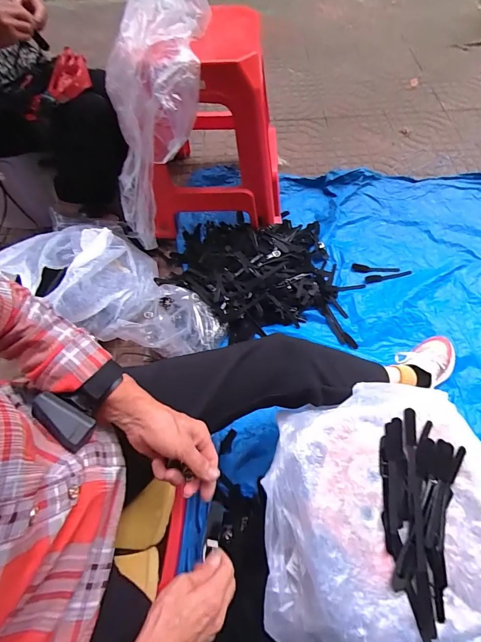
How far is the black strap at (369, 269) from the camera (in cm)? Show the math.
Edges: (351, 266), (398, 271)
True size: about 14.0 cm
Size in pixels = sqrt((398 - 351)^2 + (271 - 266)^2) = 47 px
Focal length: about 350 px
Distance = focal length * true size / size in pixels = 350 * 14.0 / 47 = 104.3 cm
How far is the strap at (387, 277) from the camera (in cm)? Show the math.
Edges: (364, 280), (411, 271)
True size: about 13.9 cm
Size in pixels = sqrt((411 - 364)^2 + (280 - 271)^2) = 48 px
Distance = focal length * true size / size in pixels = 350 * 13.9 / 48 = 101.4 cm
